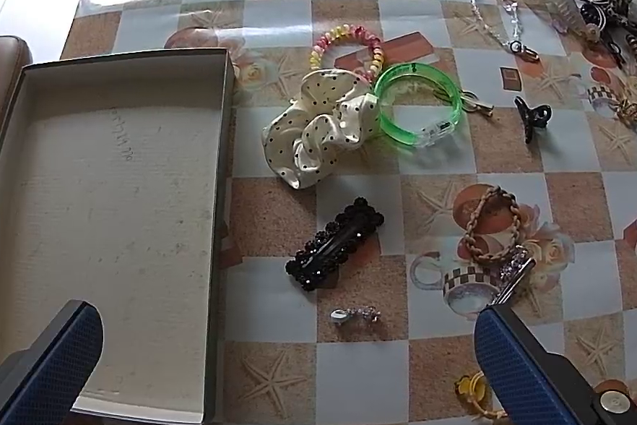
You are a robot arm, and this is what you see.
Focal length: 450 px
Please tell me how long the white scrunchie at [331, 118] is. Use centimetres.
approx. 10.0 cm
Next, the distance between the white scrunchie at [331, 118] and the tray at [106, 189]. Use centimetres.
approx. 19.4 cm
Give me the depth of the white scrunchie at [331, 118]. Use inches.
approx. 12.5 in
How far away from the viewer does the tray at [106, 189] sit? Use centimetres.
approx. 35.2 cm
